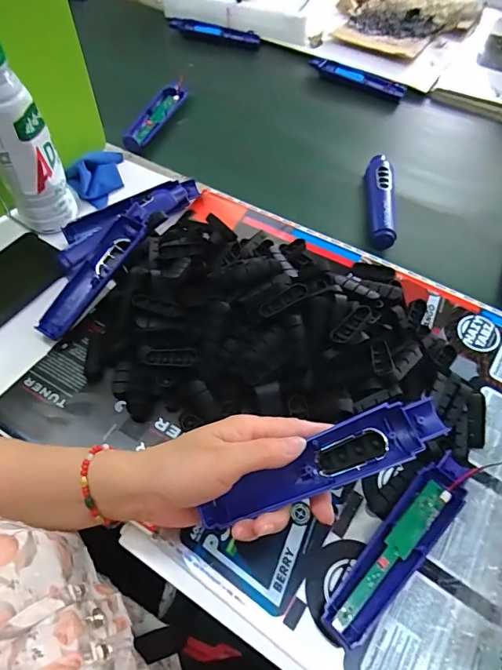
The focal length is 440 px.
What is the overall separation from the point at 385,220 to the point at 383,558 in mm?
380

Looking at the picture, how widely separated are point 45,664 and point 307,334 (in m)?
0.281

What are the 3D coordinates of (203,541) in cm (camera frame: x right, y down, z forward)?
(-3.7, 16.2, 34.4)

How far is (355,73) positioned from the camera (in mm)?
780

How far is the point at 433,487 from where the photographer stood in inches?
14.47

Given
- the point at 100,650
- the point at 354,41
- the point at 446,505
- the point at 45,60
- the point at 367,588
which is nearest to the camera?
the point at 100,650

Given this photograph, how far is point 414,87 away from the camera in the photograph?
774 millimetres

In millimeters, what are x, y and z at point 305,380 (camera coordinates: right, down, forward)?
(47, 39, 382)

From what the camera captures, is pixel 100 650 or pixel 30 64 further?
pixel 30 64

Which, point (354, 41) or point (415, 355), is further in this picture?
point (354, 41)

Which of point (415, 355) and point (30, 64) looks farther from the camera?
point (30, 64)

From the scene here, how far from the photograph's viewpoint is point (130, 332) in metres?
0.414

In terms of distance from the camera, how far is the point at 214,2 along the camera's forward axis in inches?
34.95

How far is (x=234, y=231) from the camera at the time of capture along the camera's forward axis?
21.00 inches

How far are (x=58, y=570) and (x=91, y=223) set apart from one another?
37.9 centimetres

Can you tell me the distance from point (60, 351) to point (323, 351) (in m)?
0.265

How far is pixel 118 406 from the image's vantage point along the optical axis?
41.0 cm

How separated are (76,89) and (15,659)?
543 millimetres

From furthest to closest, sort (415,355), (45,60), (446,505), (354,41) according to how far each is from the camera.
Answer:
(354,41)
(45,60)
(415,355)
(446,505)

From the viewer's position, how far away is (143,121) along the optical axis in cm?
65.5

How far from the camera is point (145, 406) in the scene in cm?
40.5

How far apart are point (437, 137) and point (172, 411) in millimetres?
625

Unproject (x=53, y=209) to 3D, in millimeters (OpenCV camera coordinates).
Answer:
(-231, -147, 513)
